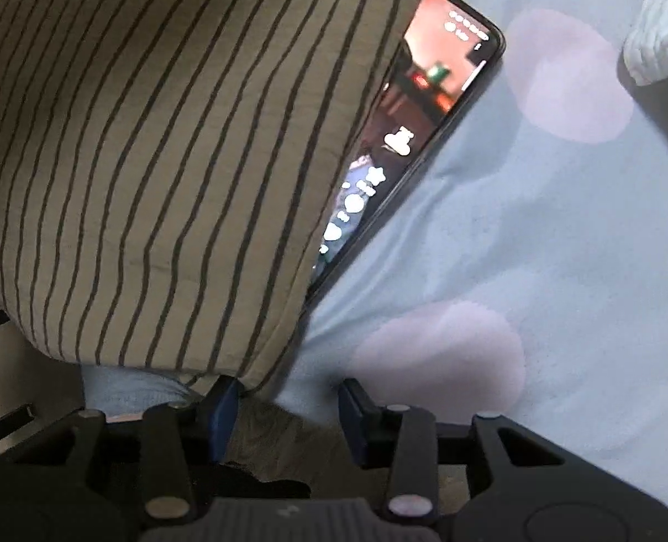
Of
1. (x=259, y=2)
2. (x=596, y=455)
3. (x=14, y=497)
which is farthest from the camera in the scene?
(x=596, y=455)

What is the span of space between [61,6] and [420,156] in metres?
0.172

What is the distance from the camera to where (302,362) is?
0.159 m

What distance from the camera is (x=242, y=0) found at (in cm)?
13.5

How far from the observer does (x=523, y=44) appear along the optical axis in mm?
146

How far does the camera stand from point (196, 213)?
0.470 feet

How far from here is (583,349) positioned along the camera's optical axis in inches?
6.21

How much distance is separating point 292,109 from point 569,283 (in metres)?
0.131

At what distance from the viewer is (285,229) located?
0.471ft

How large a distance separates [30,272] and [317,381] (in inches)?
5.36

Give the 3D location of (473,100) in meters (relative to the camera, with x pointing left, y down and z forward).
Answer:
(-0.053, -0.064, 0.141)

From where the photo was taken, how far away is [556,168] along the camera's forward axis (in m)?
0.152

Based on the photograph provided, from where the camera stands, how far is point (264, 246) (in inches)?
5.67

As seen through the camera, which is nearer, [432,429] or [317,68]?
[432,429]

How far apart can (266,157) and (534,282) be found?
116 mm

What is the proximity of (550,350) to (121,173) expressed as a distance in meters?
0.189

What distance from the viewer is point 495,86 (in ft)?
0.464

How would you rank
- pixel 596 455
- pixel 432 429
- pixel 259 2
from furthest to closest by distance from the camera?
pixel 596 455
pixel 259 2
pixel 432 429

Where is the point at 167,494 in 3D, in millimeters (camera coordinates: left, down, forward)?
(26, 36, 56)

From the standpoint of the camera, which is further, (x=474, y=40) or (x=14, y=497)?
(x=474, y=40)

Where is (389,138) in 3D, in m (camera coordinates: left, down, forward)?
(-0.020, -0.047, 0.142)
